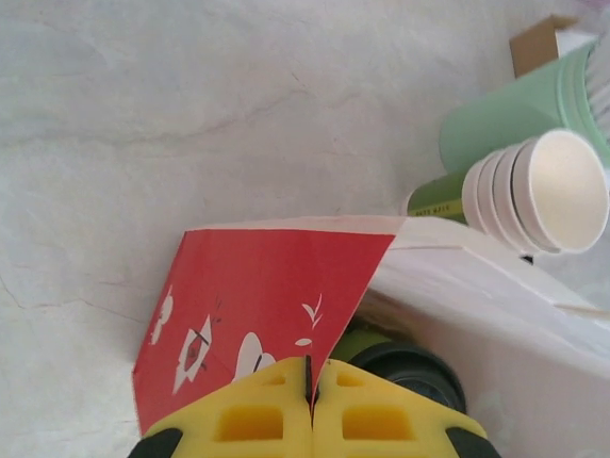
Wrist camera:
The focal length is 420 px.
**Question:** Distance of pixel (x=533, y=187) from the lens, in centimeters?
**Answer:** About 27.6cm

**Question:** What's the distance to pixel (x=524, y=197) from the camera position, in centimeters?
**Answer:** About 27.8cm

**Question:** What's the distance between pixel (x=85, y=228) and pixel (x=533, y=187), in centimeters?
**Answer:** About 31.3cm

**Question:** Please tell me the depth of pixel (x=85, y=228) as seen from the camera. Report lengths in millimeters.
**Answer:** About 301mm

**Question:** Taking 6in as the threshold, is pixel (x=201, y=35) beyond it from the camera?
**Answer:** Yes

